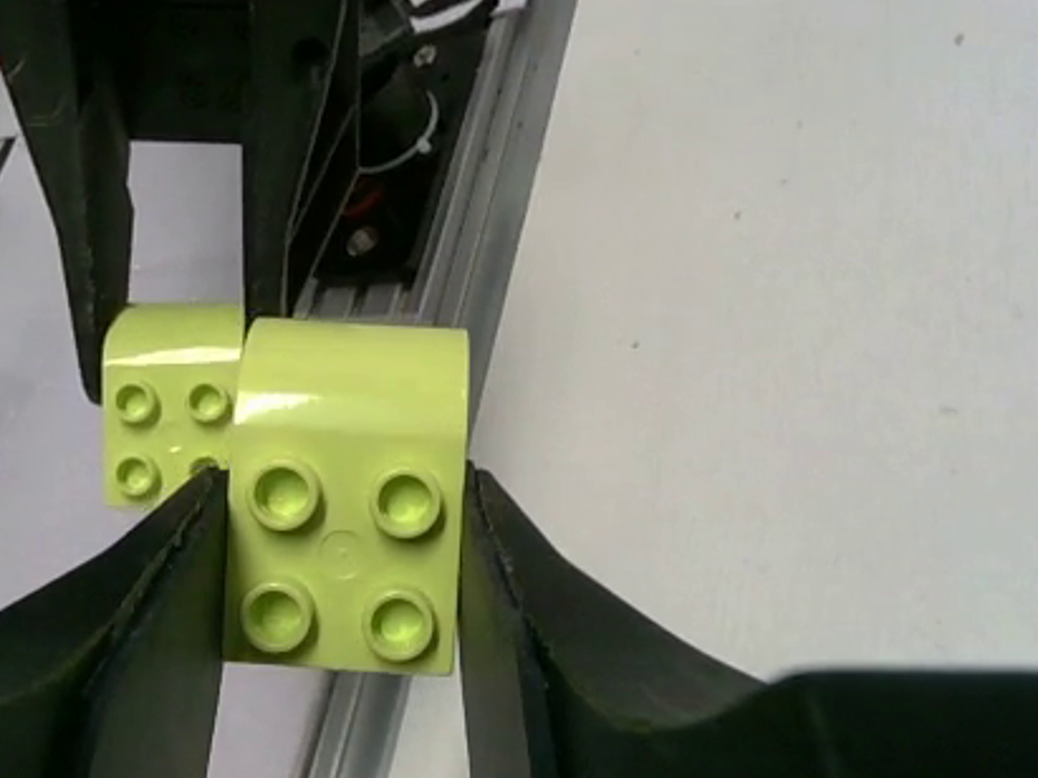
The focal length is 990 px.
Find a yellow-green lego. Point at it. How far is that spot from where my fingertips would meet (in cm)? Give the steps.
Where the fingertips would meet: at (347, 494), depth: about 14.9 cm
Yellow-green lego: at (352, 412), depth: about 13.3 cm
Ahead = object depth - fingertip depth = 13.3 - 14.9 = -1.6 cm
Right of the fingertips: about 0.1 cm
Down from the fingertips: about -1.3 cm
Distance = sqrt(ahead^2 + right^2 + down^2) = sqrt((-1.6)^2 + 0.1^2 + (-1.3)^2) = 2.1 cm
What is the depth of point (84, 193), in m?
0.217
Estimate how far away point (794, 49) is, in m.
0.507
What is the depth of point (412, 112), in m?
0.569
